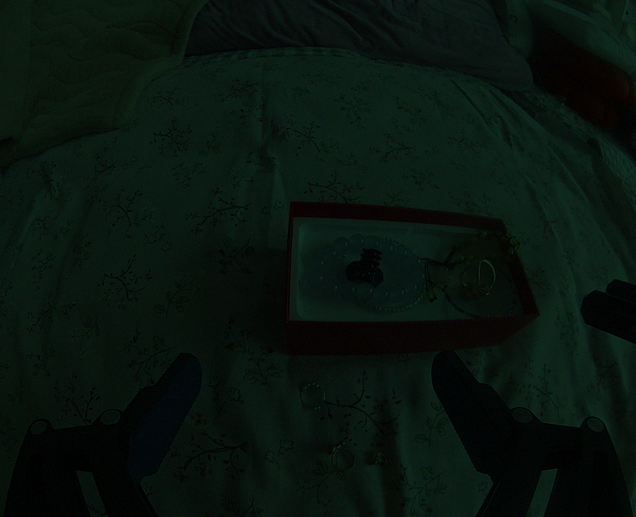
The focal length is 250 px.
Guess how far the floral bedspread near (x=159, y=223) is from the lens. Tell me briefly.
Roughly 9.6 inches.
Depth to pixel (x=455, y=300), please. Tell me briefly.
Looks like 7.6 inches.
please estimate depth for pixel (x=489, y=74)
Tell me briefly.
18.9 inches from the camera.
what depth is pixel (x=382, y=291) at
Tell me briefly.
I'd estimate 7.2 inches.
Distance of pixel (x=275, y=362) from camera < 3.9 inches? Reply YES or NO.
NO
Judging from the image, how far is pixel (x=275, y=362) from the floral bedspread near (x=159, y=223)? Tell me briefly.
Roughly 6.7 inches.
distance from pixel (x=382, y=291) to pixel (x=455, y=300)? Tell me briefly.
About 2.4 inches, straight-line.
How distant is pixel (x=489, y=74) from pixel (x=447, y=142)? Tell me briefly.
Roughly 15.4 inches.
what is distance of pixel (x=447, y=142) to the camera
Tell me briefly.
Estimated at 13.1 inches.
